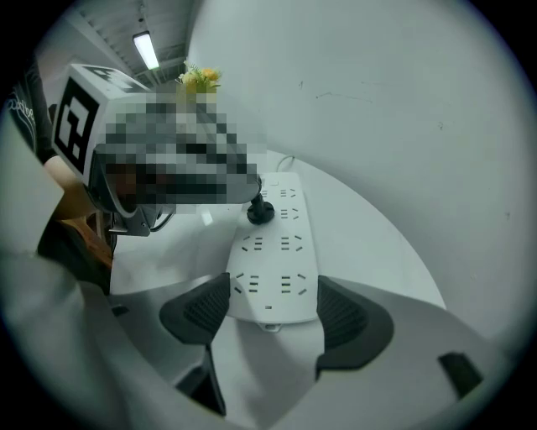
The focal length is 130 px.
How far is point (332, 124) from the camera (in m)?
0.246
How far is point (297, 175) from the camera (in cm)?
17.7
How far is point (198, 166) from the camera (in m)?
0.085
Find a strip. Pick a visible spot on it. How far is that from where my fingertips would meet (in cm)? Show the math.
Where the fingertips would meet: at (261, 273), depth ≈ 10.7 cm
Strip: at (277, 253), depth ≈ 11.3 cm
Forward = object depth - fingertip depth = 11.3 - 10.7 = 0.6 cm
Right of the fingertips ≈ 1.4 cm
Down from the fingertips ≈ -1.7 cm
Distance = √(forward² + right² + down²) = √(0.6² + 1.4² + (-1.7)²) = 2.3 cm
